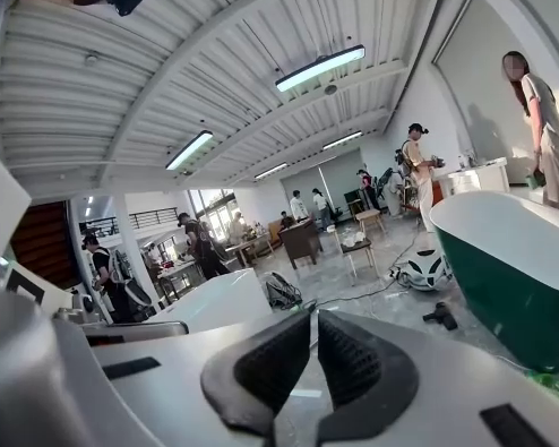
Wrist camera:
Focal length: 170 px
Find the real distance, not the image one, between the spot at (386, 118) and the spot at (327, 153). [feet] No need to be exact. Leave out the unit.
7
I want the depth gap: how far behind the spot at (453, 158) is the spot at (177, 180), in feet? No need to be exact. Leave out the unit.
7
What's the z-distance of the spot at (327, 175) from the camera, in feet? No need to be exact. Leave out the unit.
15
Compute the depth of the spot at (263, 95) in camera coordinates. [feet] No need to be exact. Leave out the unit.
8
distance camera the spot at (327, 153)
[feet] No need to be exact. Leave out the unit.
15
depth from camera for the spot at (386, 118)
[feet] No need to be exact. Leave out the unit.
12
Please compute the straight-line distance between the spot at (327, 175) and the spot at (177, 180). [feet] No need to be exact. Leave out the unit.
13
